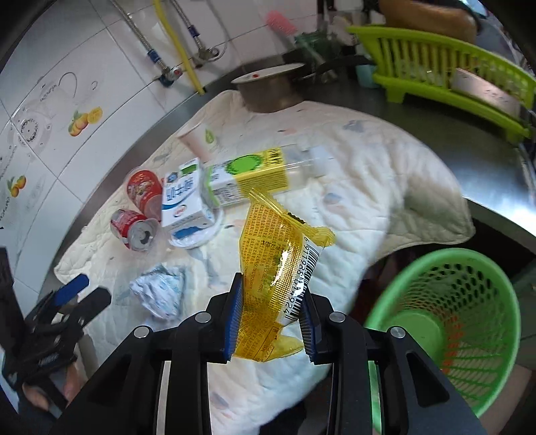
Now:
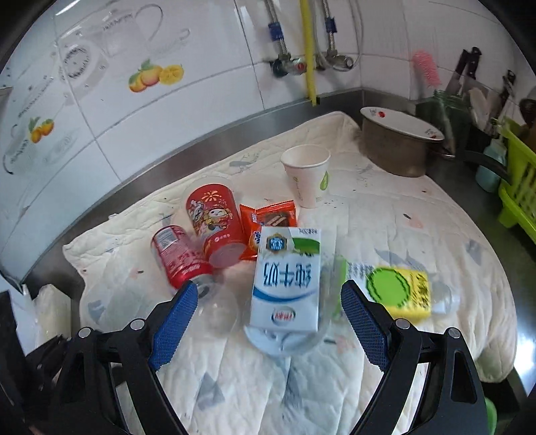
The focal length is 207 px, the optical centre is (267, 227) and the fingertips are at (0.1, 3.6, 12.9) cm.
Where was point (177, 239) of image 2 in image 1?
[124, 212]
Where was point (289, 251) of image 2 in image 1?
[180, 177]
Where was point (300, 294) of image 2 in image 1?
[187, 194]
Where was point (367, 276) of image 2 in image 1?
[227, 165]
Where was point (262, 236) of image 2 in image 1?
[165, 178]
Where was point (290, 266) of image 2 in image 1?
[181, 184]
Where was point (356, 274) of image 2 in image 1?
[219, 167]
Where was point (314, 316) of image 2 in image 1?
[197, 201]
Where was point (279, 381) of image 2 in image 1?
[201, 272]
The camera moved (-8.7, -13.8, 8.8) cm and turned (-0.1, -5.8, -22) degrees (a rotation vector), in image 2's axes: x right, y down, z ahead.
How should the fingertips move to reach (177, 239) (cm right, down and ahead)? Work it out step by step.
Match in image 1: (124, 212)
Lens distortion: too large to triangulate
Depth by eye ≈ 25.6 cm
Right of the camera ≈ -12.0 cm
Down from the camera ≈ 1.6 cm
Offset = (right, down, depth) − fingertips = (-12.0, 1.6, 25.6) − (0.1, 3.6, 12.9) = (-12.1, -2.0, 12.7) cm
Between the fingers? no
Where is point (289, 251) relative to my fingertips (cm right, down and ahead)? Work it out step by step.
Match in image 1: (180, 177)
Lens distortion: too large to triangulate
Depth by eye ≈ 20.7 cm
Right of the camera = (x − centre x) × depth / focal length = (289 − 267) × 20.7 / 207 = 2.2 cm
Down from the camera = (y − centre y) × depth / focal length = (251 − 227) × 20.7 / 207 = 2.4 cm
Offset = (right, down, depth) − fingertips = (2.2, 2.4, 20.7) − (0.1, 3.6, 12.9) = (2.1, -1.2, 7.8) cm
Between the fingers? no
